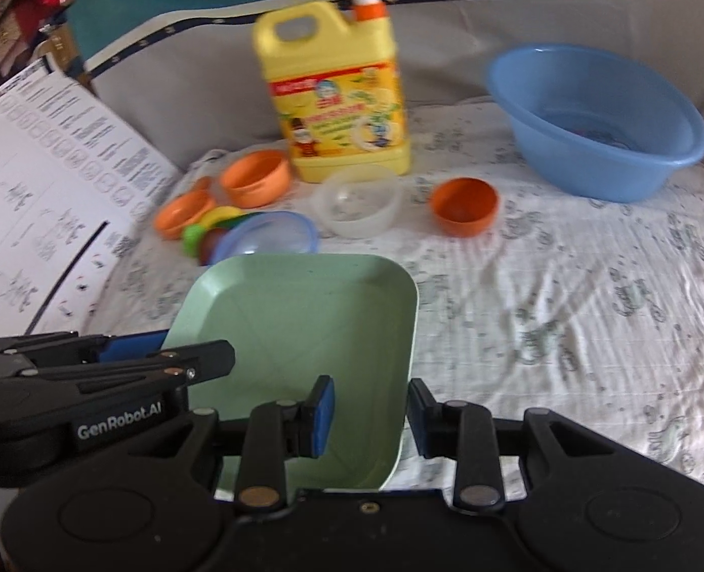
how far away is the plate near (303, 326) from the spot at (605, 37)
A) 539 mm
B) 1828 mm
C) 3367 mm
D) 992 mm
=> A)
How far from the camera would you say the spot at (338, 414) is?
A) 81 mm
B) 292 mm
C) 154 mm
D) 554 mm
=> C)
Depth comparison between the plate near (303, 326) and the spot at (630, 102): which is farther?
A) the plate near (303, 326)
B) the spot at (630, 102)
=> B)
